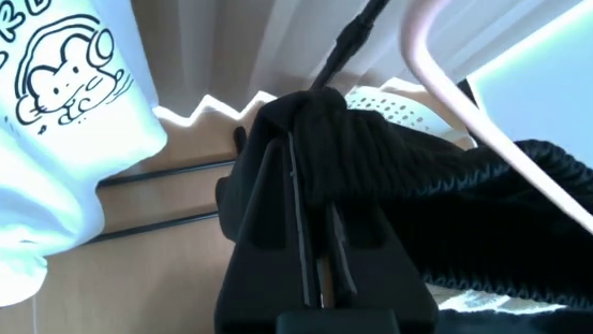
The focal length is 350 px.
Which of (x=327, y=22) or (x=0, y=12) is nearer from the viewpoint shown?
(x=0, y=12)

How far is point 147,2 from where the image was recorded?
2.157ft

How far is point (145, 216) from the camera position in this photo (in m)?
1.095

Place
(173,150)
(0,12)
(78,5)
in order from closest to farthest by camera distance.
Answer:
(0,12), (78,5), (173,150)

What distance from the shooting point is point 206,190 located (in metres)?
1.182

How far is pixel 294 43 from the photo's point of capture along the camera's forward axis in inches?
38.80

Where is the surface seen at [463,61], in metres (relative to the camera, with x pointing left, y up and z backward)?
(-0.663, 0.418, -1.407)

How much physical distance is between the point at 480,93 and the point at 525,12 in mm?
478

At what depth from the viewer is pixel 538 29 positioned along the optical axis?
1261mm

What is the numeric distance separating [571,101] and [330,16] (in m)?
0.903

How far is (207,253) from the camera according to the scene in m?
1.118

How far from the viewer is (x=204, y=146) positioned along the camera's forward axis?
1.232 meters

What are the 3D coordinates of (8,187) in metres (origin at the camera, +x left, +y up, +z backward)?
(0.305, -0.022, -0.353)

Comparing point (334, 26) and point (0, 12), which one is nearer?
point (0, 12)

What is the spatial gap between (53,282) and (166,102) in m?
0.614

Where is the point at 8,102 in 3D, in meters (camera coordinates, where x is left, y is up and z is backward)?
(0.310, 0.069, -0.356)

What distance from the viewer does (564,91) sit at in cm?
122.5

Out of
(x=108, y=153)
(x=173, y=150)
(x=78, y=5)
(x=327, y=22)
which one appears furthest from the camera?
(x=173, y=150)

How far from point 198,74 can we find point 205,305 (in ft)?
2.277

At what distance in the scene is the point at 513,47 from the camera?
53.83 inches

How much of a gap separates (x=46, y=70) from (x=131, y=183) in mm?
790

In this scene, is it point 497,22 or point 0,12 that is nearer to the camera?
point 0,12

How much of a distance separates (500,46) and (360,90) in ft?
2.002
